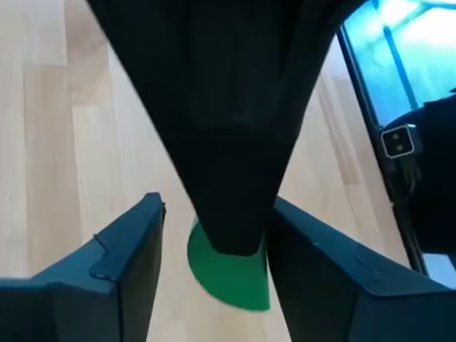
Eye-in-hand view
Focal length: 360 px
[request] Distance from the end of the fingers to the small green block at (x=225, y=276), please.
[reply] 0.019 m
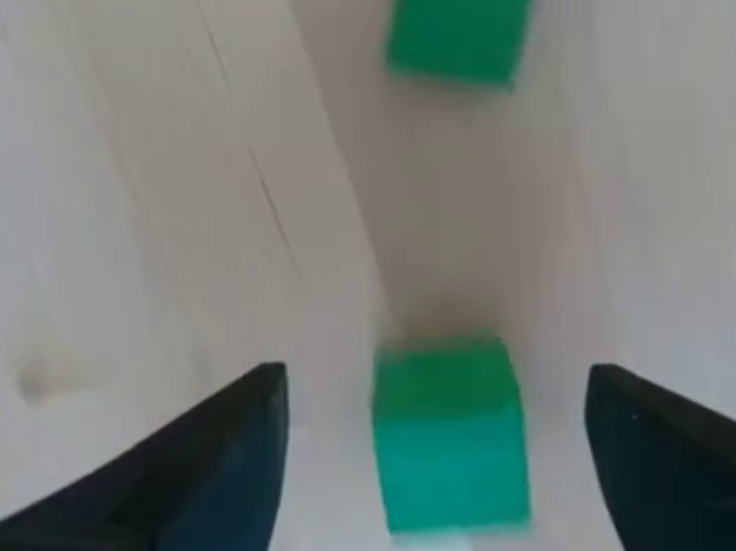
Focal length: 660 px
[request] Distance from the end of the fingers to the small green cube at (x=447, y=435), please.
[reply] 0.018 m
